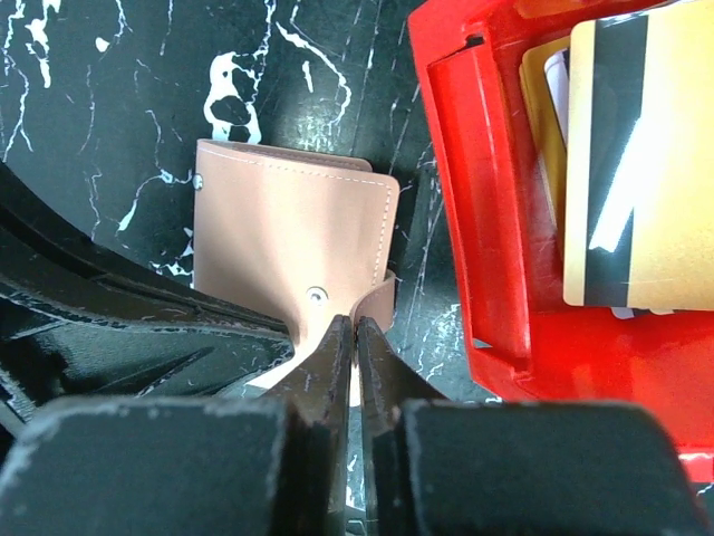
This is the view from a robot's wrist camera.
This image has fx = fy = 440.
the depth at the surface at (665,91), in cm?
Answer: 11.8
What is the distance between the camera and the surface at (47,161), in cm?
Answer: 20.3
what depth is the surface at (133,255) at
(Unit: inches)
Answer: 8.2
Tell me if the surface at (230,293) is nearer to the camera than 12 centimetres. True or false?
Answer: false
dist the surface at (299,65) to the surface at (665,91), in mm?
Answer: 119
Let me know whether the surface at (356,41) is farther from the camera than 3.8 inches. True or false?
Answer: true
